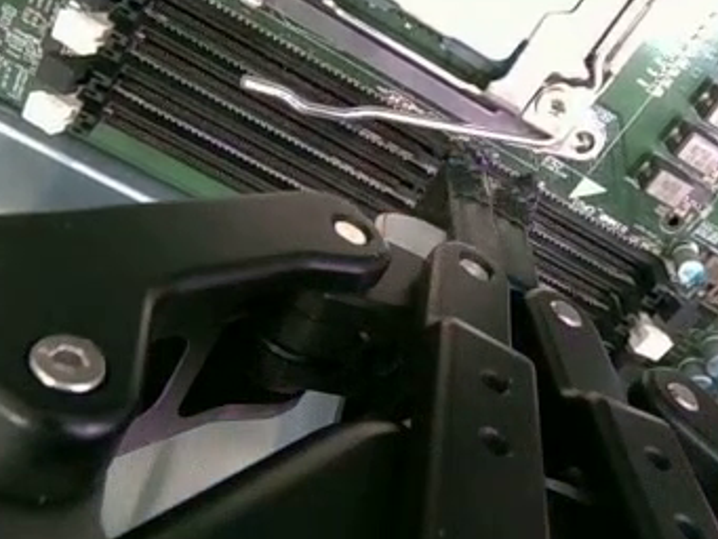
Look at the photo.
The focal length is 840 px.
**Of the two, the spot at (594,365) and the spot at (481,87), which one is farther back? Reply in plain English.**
Between the spot at (594,365) and the spot at (481,87), the greater distance from the camera belongs to the spot at (481,87).

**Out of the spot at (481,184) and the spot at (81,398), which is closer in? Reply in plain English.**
Of the spot at (481,184) and the spot at (81,398), nearest the camera position is the spot at (81,398).

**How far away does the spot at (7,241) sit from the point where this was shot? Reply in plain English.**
Looking through the camera, the spot at (7,241) is about 0.083 meters away.

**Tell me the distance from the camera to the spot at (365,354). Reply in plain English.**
Along the camera's viewing axis, the spot at (365,354) is 0.111 meters out.

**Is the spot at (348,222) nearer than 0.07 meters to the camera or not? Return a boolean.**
false

